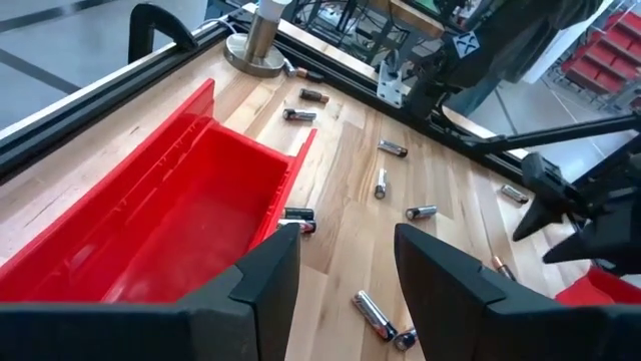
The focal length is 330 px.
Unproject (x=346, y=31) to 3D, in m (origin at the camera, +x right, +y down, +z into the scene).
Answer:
(0.213, -1.376, 2.930)

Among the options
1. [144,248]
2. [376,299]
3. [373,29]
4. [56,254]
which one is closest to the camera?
[56,254]

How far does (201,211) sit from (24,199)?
5.19 inches

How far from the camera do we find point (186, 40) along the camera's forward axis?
0.45 meters

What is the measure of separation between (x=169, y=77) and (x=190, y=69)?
42mm

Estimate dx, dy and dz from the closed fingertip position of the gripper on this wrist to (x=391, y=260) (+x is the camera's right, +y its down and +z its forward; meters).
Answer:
(0.068, 0.068, 0.258)

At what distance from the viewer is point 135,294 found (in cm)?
23.8

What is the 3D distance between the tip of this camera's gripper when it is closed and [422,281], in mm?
30

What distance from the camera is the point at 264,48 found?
51.5cm

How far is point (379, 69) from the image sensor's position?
2.338 ft

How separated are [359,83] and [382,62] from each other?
147mm

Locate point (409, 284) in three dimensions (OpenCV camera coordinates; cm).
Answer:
(2.5, 2.9, 9.3)

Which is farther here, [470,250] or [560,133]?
[560,133]

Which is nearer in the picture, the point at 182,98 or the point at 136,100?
the point at 136,100

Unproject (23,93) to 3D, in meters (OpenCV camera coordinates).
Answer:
(-1.270, -0.381, 1.365)

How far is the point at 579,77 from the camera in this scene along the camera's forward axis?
4970mm

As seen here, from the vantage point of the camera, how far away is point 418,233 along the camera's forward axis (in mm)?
97

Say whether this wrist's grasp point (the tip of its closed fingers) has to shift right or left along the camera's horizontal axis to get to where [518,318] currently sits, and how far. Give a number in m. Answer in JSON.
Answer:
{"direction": "right", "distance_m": 0.021}

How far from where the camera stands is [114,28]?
1938mm

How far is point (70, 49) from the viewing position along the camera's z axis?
1.67m

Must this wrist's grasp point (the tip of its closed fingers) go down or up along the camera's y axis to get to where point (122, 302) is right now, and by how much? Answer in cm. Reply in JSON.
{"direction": "down", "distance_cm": 6.6}

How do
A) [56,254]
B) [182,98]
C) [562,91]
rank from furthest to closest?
[562,91] → [182,98] → [56,254]

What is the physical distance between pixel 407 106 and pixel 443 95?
0.07 m

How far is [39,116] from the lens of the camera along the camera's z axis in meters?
0.29

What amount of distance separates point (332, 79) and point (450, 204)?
0.986ft

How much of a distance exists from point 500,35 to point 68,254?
1.835ft
